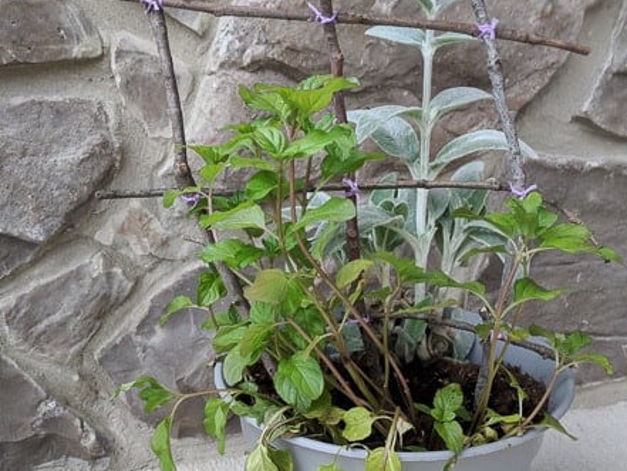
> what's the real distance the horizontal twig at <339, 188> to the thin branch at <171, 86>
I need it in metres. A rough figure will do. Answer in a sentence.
The distance is about 0.14 m.
